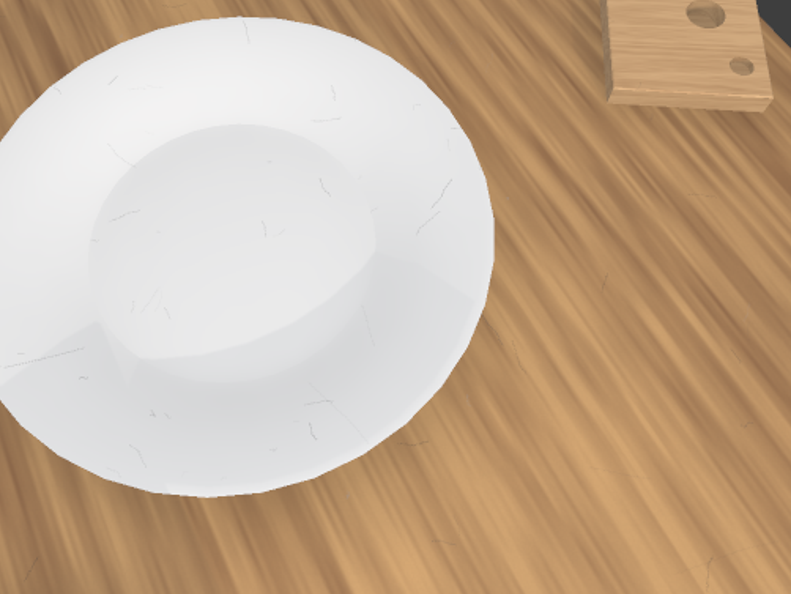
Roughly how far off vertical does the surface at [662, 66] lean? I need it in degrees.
90 degrees

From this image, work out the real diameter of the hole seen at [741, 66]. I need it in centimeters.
1cm

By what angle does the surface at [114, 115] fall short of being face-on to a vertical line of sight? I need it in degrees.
25 degrees

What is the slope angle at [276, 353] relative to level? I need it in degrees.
0 degrees

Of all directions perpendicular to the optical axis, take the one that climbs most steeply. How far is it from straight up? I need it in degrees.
67 degrees

